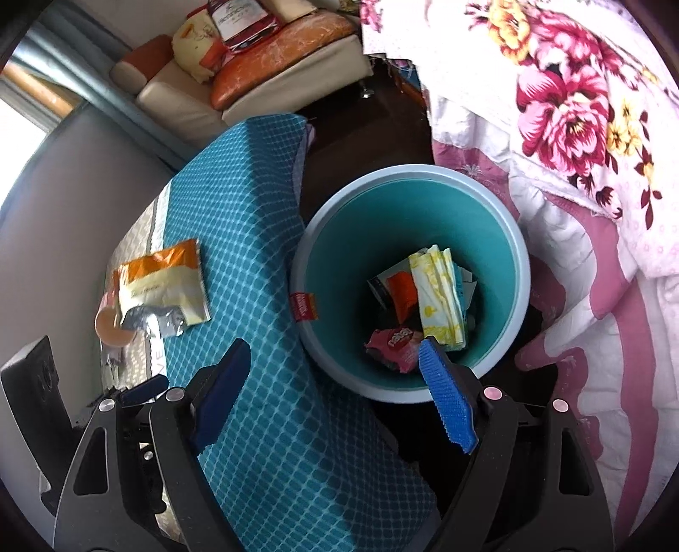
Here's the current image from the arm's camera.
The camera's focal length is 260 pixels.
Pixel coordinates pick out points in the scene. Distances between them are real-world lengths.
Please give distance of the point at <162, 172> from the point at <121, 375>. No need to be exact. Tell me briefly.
Estimated: 101 centimetres.
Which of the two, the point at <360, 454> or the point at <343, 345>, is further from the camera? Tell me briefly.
My answer is the point at <343, 345>.
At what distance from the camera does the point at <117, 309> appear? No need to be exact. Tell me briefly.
Looks like 22 centimetres.
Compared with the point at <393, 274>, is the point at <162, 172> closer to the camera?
no
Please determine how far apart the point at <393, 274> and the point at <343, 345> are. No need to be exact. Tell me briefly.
Around 15 centimetres, point to point.
